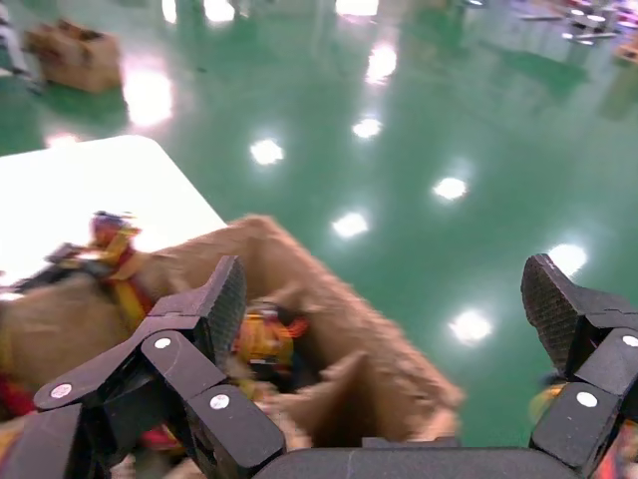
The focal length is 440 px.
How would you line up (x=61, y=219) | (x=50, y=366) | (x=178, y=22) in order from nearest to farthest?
(x=50, y=366), (x=61, y=219), (x=178, y=22)

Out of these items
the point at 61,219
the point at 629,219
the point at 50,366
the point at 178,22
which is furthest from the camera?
the point at 178,22

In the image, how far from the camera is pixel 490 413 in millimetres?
1325

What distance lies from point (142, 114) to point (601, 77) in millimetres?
4365

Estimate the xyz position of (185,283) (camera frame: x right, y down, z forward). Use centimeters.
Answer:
(-11.9, 4.0, 40.2)

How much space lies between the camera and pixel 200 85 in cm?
284.2

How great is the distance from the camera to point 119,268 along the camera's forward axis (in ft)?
1.130

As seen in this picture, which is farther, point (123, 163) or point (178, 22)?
point (178, 22)

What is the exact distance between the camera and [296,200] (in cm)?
205.2

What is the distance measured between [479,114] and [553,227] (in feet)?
4.289

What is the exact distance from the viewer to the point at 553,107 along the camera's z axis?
3412mm

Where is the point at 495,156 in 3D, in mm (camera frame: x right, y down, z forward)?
(1113, -524, 2655)

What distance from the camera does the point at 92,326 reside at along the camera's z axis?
365mm

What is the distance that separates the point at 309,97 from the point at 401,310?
1842 millimetres

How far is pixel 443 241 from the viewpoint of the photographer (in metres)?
1.953

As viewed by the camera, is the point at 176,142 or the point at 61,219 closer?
the point at 61,219

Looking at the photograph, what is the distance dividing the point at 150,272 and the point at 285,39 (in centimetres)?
377.9

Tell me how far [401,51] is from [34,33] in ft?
9.206

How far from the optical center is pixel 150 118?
245.0cm

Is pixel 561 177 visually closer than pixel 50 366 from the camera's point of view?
No

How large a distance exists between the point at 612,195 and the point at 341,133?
1.666 meters

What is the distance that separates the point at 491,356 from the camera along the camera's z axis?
1494 mm

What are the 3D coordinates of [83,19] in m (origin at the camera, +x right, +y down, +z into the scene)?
(-1.755, -1.645, 3.391)
